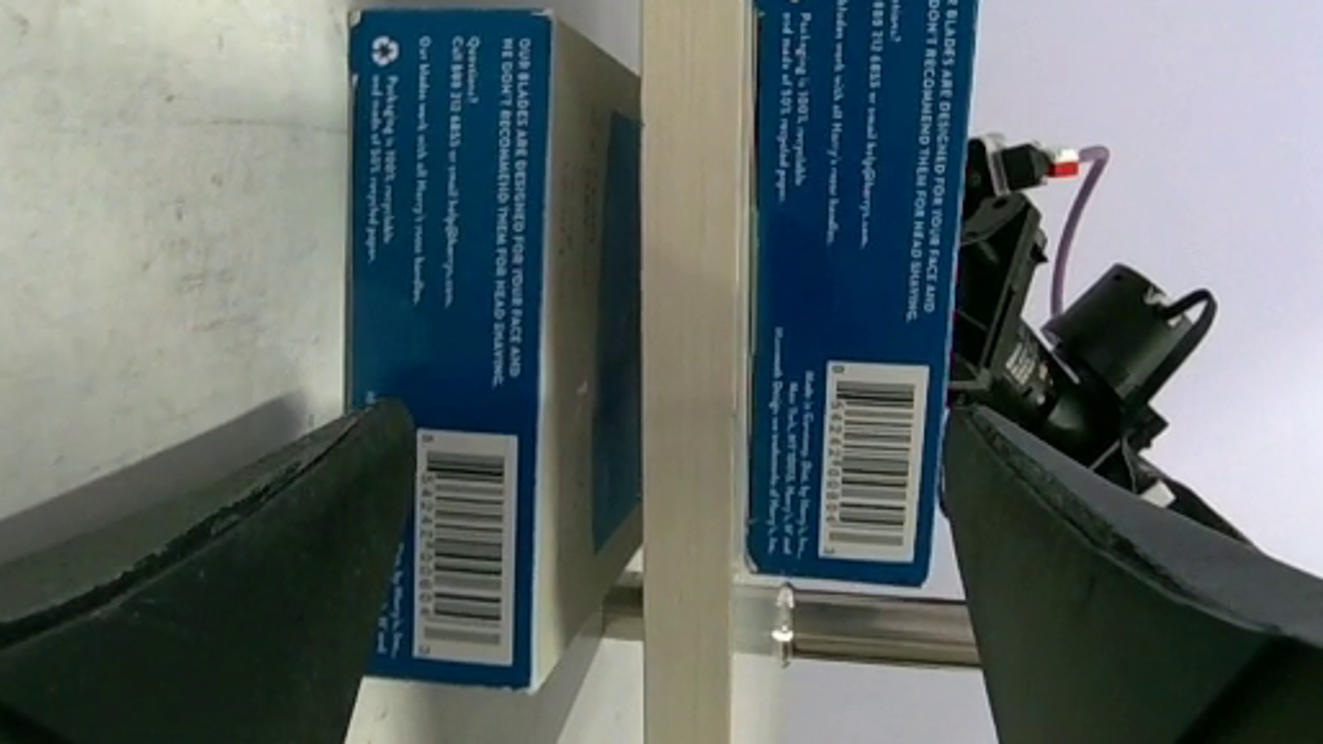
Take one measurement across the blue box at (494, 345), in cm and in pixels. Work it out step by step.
Actual span ≈ 10.8 cm
Edges: (494, 11), (494, 683)
Span in the image = 683 − 11 = 672 px
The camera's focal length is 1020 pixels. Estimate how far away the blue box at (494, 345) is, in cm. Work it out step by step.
Depth = focal length × actual span / span in the image = 1020 × 10.8 / 672 = 16.4 cm
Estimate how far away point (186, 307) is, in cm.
12.5
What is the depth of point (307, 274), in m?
0.152
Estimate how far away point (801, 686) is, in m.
0.846
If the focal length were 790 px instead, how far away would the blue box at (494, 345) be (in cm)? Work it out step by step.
Depth = focal length × actual span / span in the image = 790 × 10.8 / 672 = 12.7 cm
